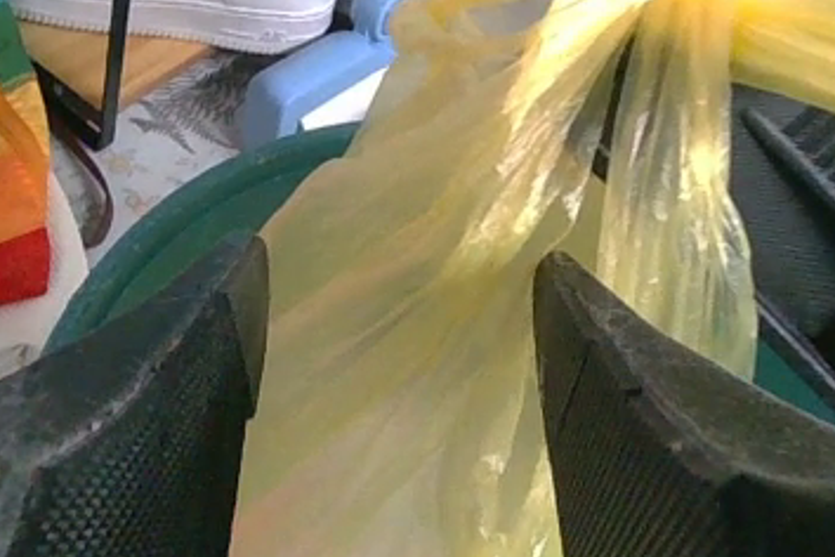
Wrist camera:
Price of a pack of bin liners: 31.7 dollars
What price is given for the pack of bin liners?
31.7 dollars
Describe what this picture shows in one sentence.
A thin, translucent yellow plastic bag hangs between the black jaws of a gripper, above a round green container with household clutter around it.
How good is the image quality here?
It is fairly soft and grainy, with bright glare on the shiny plastic.
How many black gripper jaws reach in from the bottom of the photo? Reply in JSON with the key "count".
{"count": 2}
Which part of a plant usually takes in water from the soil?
The roots
